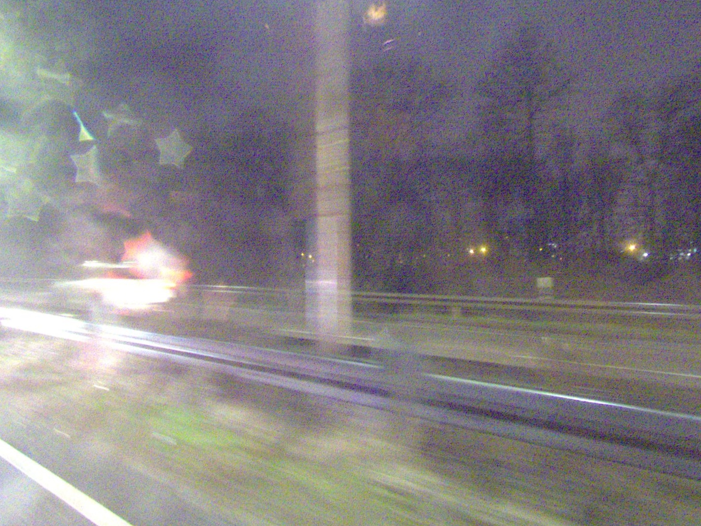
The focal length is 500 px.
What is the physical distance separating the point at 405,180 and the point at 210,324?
27226mm

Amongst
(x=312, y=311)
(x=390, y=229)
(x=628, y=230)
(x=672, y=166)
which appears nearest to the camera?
(x=312, y=311)

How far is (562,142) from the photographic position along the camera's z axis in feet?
160

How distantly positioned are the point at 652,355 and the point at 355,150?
2418cm

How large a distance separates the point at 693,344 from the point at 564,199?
34.5 metres

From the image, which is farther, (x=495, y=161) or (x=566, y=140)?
(x=566, y=140)

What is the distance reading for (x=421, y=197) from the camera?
1577 inches

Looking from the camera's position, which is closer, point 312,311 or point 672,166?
point 312,311

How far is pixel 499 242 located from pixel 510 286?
6.56 ft

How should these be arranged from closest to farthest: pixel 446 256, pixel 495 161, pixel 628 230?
pixel 446 256, pixel 495 161, pixel 628 230

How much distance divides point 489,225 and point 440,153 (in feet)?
50.1

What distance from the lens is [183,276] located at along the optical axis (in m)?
12.0

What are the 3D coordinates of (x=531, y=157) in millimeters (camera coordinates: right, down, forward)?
(12867, -7295, 36289)

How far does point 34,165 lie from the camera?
73045mm

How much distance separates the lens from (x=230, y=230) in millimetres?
46604

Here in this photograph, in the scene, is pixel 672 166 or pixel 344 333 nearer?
pixel 344 333

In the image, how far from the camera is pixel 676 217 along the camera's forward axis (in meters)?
30.1

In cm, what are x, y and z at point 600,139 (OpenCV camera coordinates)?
(1724, -833, 3557)

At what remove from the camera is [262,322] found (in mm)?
14495

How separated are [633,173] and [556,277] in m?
28.6

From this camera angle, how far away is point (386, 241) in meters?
19.9

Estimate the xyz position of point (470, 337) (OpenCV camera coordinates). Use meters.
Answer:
(2.69, 1.63, 11.52)

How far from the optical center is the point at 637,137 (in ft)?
129
